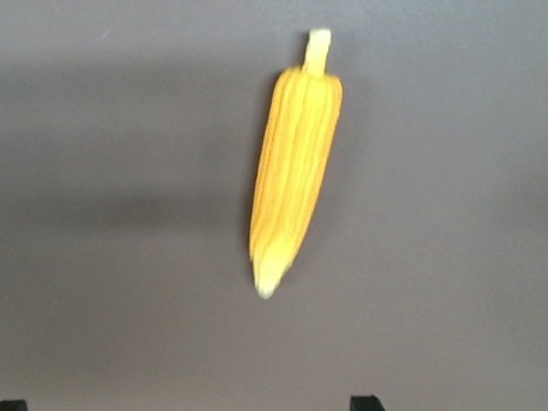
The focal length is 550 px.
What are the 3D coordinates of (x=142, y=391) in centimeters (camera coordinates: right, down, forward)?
(-12.3, 17.5, 50.2)

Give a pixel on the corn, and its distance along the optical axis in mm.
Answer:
(296, 176), 394 mm

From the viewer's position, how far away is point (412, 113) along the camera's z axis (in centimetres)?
42.5

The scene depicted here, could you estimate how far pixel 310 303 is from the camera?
476 mm

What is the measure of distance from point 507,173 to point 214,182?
230 millimetres

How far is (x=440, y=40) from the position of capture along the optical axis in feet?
1.34

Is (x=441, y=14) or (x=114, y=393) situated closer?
(x=441, y=14)

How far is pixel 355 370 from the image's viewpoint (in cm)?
49.8

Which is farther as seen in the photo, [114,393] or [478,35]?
[114,393]

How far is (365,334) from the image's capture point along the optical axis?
1.596ft

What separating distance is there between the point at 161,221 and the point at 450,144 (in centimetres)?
23.8

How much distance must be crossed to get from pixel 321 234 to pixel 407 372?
0.16m

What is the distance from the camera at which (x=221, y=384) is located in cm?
50.1

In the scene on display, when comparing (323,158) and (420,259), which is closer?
(323,158)

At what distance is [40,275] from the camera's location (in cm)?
46.1

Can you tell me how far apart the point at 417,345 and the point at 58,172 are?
1.123ft

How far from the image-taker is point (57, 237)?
450 millimetres

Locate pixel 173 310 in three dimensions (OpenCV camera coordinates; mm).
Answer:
(-89, 92, 475)
